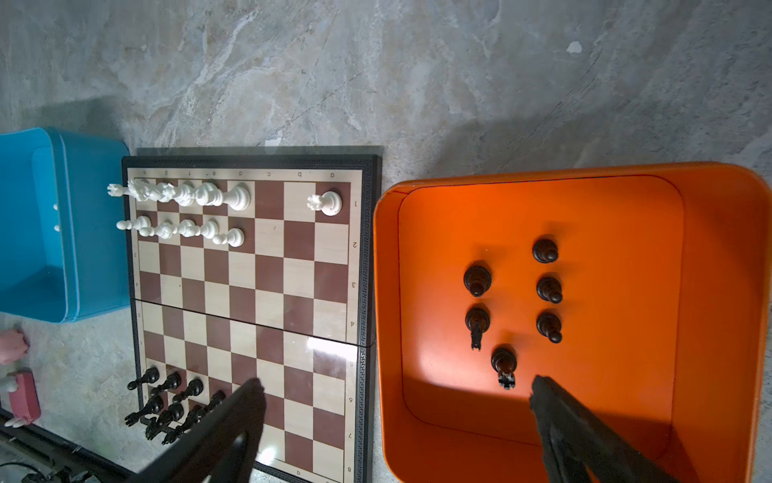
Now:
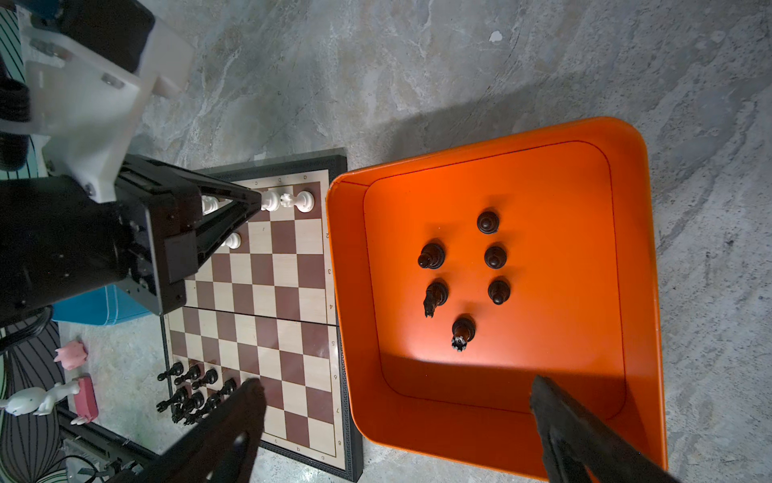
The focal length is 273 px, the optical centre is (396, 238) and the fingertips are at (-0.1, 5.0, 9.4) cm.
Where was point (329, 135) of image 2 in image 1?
[363, 130]
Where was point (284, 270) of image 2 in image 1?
[297, 278]
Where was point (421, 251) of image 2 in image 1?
[466, 273]
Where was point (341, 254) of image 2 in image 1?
[381, 271]
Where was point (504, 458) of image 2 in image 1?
out of view
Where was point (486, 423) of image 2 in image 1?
[524, 461]
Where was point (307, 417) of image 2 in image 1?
[312, 440]
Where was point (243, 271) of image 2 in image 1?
[244, 274]
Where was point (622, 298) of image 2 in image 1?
[680, 343]
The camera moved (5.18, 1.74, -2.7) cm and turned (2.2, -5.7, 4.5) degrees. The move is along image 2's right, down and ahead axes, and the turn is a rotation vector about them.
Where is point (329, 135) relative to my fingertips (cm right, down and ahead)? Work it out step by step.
In image 1: (363, 130)
Lens distortion: small
With the camera's turn undone = (363, 130) rotated by (-2.2, 5.7, -4.5) degrees = (383, 145)
Shift in x = 383 - 329 = 54 px
Pixels from centre = 383 - 396 = -13 px
Depth = (focal length * move right - pixels from centre * move ahead) / shift = (273 * 5.18 - (-13) * (-2.7)) / 54 = (1414.14 - 35.1) / 54 = 1379.04 / 54 = 25.5 cm
Right of the camera ≈ -6.3 cm
Down from the camera ≈ -9.0 cm
From the fingertips = (right, down, depth) - fingertips = (-6.3, -9.0, 25.5) - (-0.1, 5.0, 9.4) = (-6.2, -14.0, 16.1) cm
Between the fingers? no
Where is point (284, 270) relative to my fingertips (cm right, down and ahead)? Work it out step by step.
In image 1: (297, 278)
Lens distortion: small
With the camera's turn undone = (297, 278) rotated by (-2.2, 5.7, -4.5) degrees = (330, 294)
Shift in x = 330 - 284 = 46 px
Pixels from centre = 330 - 396 = -66 px
Depth = (focal length * move right - pixels from centre * move ahead) / shift = (273 * 5.18 - (-66) * (-2.7)) / 46 = (1414.14 - 178.2) / 46 = 1235.94 / 46 = 26.9 cm
Right of the camera = (x - centre x) * depth / focal length = (284 - 396) * 26.9 / 273 = -11.0 cm
Down from the camera = (y - centre y) * depth / focal length = (270 - 238) * 26.9 / 273 = 3.2 cm
From the fingertips = (right, down, depth) - fingertips = (-11.0, 3.2, 26.9) - (-0.1, 5.0, 9.4) = (-10.9, -1.8, 17.5) cm
Between the fingers? no
